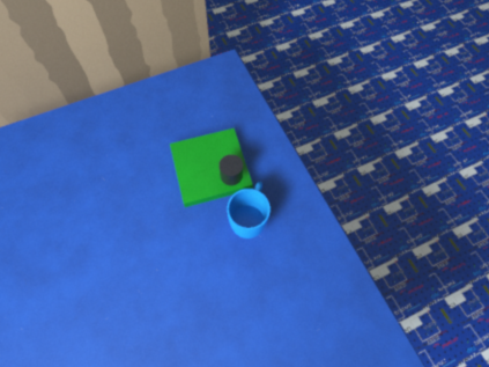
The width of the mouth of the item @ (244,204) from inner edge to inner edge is 0.07 m.
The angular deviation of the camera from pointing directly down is 25 degrees.
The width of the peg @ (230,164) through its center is 0.04 m.
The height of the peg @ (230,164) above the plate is 0.04 m.
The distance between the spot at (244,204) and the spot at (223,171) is 0.08 m.
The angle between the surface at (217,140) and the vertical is 90 degrees.
